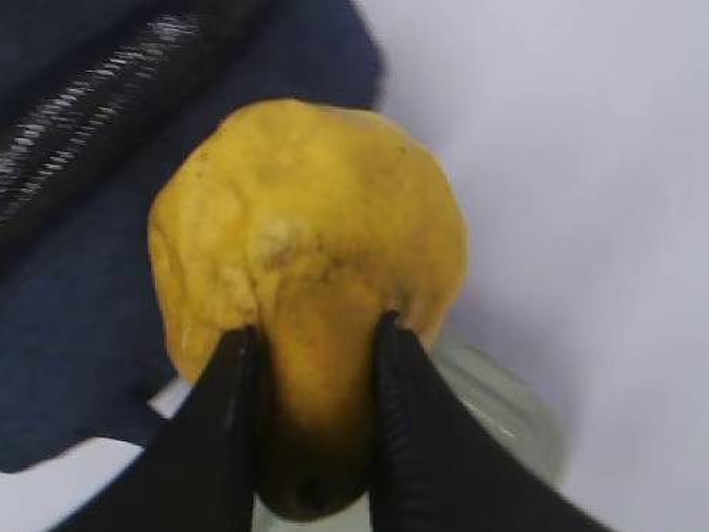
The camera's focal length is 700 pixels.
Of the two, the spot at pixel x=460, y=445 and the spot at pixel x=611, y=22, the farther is the spot at pixel x=611, y=22.
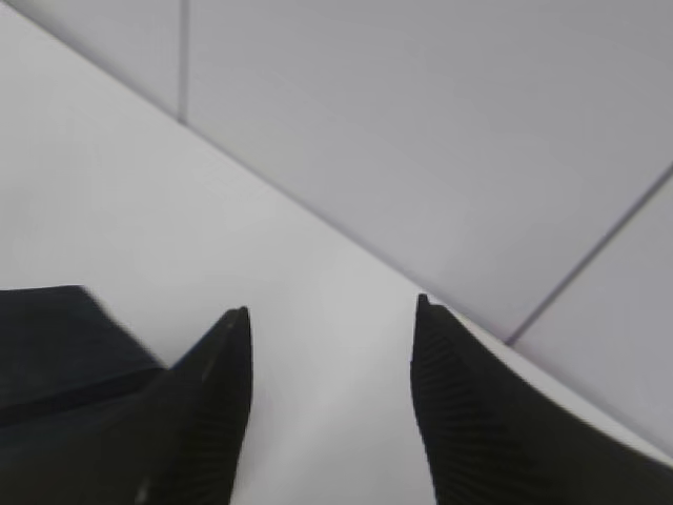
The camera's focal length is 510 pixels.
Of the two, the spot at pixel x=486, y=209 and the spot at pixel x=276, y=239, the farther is the spot at pixel x=276, y=239.
